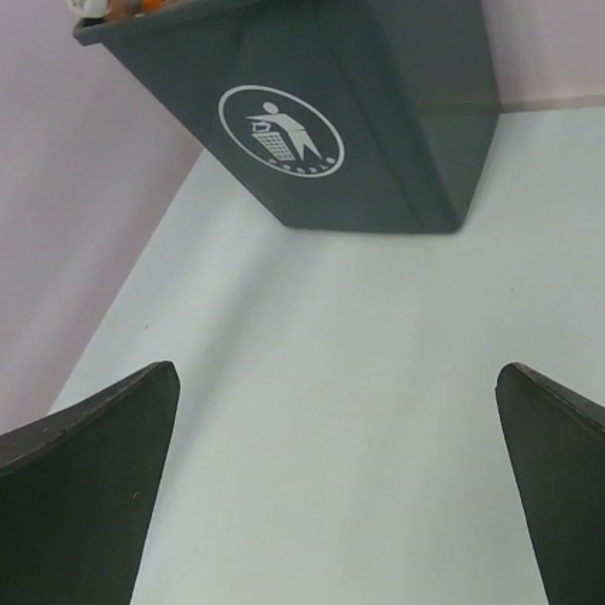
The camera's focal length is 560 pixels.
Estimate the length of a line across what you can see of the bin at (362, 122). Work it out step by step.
Real span ~ 38.4 cm
Edges: (158, 100), (499, 100)
Span in pixels = 499 - 158 = 341 px
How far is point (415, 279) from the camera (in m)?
0.626
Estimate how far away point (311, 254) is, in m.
0.721
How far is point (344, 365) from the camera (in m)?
0.610
